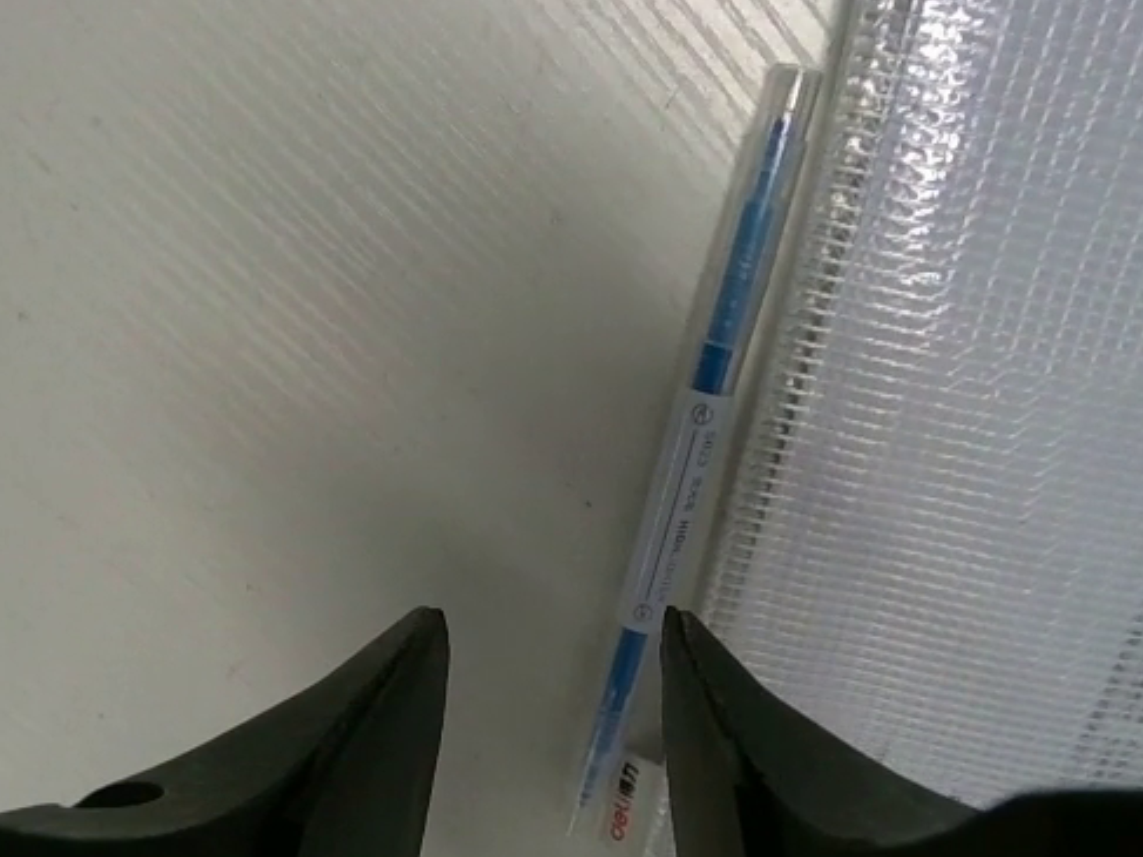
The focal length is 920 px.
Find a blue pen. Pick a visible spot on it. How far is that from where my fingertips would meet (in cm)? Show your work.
Where the fingertips would meet: at (553, 632), depth ≈ 14.9 cm
Blue pen: at (688, 468), depth ≈ 17.3 cm
Forward = object depth − fingertip depth = 17.3 − 14.9 = 2.4 cm
Right of the fingertips ≈ 2.4 cm
Down from the fingertips ≈ -2.8 cm
Straight-line distance = √(forward² + right² + down²) = √(2.4² + 2.4² + (-2.8)²) = 4.4 cm
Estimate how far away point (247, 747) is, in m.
0.089
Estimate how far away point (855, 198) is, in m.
0.152
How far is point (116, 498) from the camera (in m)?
0.182
